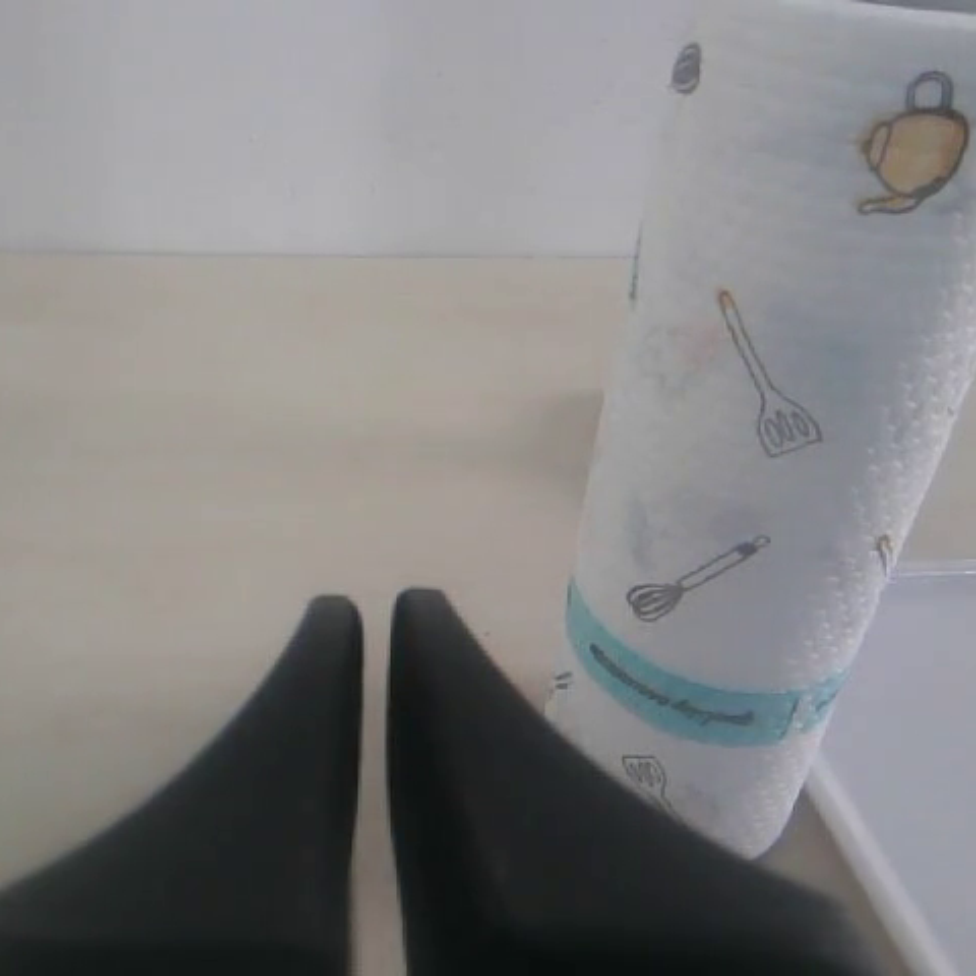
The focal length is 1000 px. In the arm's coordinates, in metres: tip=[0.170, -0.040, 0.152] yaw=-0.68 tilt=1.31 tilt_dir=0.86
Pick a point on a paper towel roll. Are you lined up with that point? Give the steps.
Paper towel roll: at (787, 409)
Going straight down, the gripper lands: below the image
Error right in the image ≈ 0.089 m
Error up in the image ≈ 0.099 m
Image right, in the arm's axes = (cos(yaw), sin(yaw)) = (cos(-0.68), sin(-0.68)) = (0.778, -0.629)
Image up, in the arm's axes = (-sin(yaw), cos(yaw)) = (0.629, 0.778)
Move = error right × image right + error up × image up = 0.089 × (0.778, -0.629) + 0.099 × (0.629, 0.778) = (0.132, 0.021) m
Goal = tip + move = (0.170, -0.040) + (0.132, 0.021) = (0.302, -0.019) m
Length of the move = √(0.132² + 0.021²) = 0.134 m
Lined up (within 0.02 m)? 0.134 ≥ 0.02, so no
